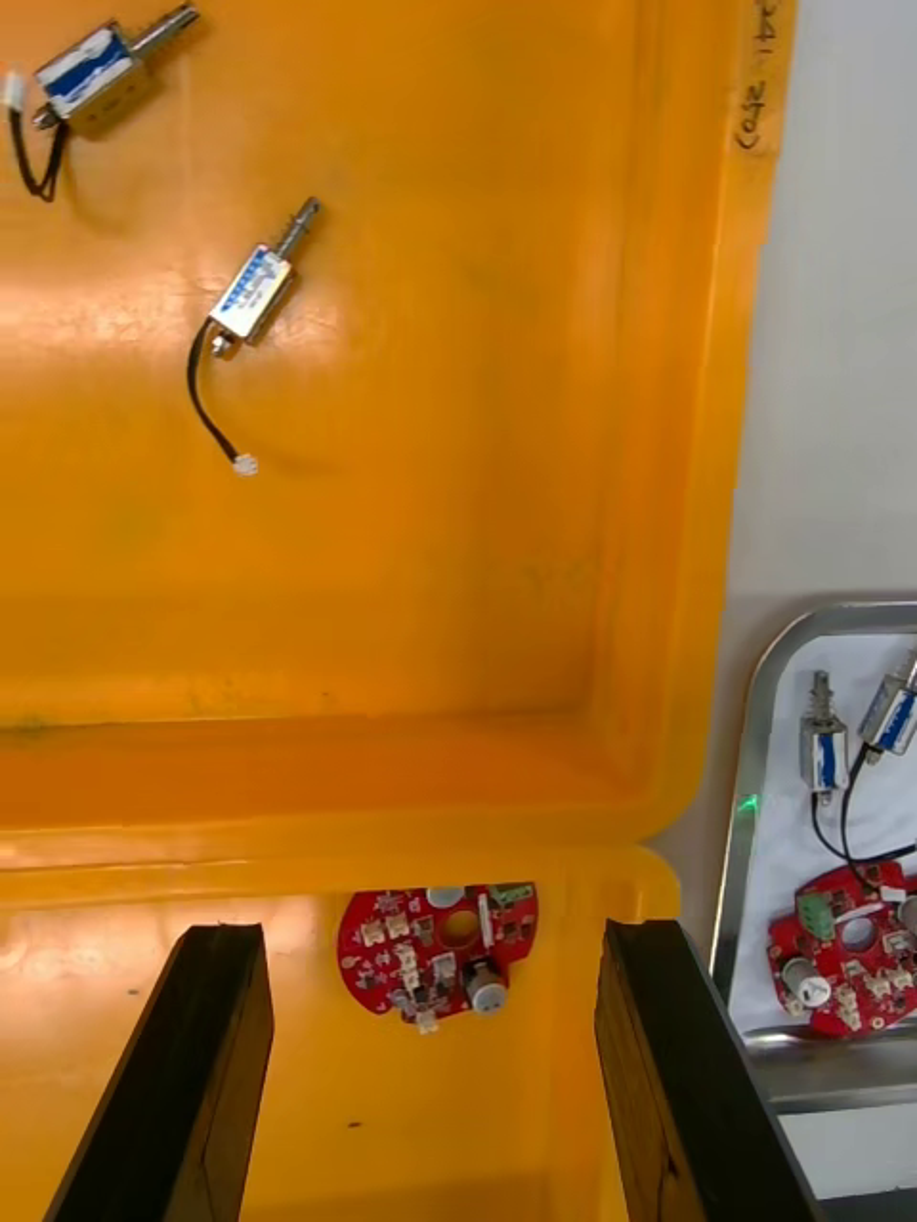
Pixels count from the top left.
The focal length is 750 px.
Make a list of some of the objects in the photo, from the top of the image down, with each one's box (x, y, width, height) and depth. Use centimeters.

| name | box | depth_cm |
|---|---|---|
| small metal solenoid | [32, 4, 167, 132] | 22.5 |
| small metal solenoid | [187, 197, 134, 280] | 24.6 |
| silver metal tray | [711, 601, 206, 512] | 36.5 |
| small metal solenoid | [800, 670, 48, 134] | 32.1 |
| red circuit board | [768, 863, 149, 174] | 36.4 |
| red circuit board | [338, 884, 201, 138] | 32.0 |

